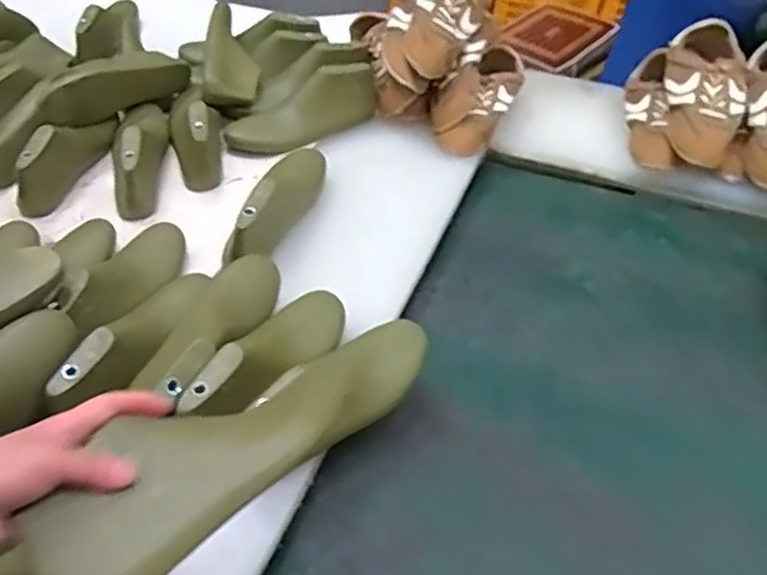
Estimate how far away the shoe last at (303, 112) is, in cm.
108.4
